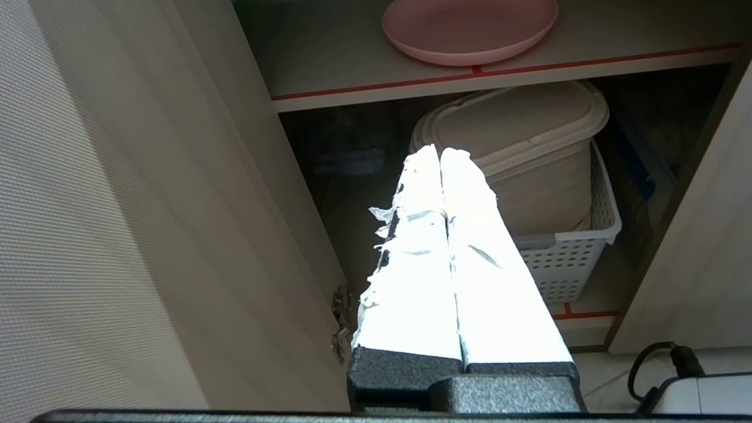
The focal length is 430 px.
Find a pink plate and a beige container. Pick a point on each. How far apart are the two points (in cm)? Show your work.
Pink plate: pixel (465, 21), depth ~ 52.7 cm
Beige container: pixel (524, 129), depth ~ 52.0 cm
Gap across the image ~ 15.1 cm
Depth gap = 52.7 - 52.0 = 0.7 cm
Straight-line distance = sqrt(gap across the image**2 + depth gap**2) = sqrt(15.1**2 + 0.7**2) = 15.1 cm
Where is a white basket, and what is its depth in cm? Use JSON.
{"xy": [559, 255], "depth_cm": 58.9}
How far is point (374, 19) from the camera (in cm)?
56.3
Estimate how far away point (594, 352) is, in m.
0.71
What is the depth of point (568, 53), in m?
0.45
